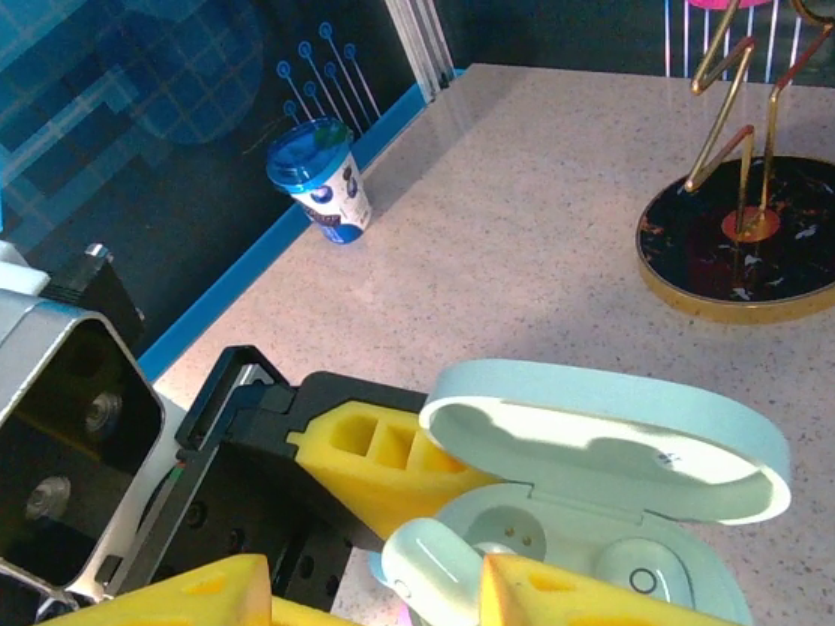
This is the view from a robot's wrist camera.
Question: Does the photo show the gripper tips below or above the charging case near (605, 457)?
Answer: Below

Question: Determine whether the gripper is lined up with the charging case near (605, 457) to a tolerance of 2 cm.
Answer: No

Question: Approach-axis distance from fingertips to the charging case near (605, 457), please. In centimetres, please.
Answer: 2.4

